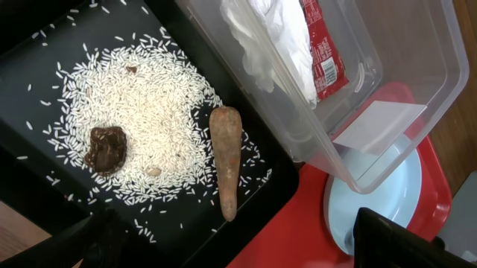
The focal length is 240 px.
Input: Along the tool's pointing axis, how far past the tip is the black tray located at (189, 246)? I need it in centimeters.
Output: 11.1 cm
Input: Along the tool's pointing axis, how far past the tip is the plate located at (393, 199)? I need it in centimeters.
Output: 22.5 cm
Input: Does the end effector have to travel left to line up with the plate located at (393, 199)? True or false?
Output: False
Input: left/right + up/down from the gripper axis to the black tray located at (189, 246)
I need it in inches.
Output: Left: 2.1 in, down: 6.0 in
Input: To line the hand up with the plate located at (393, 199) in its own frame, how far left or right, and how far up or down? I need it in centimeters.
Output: Right: 24.4 cm, down: 18.7 cm
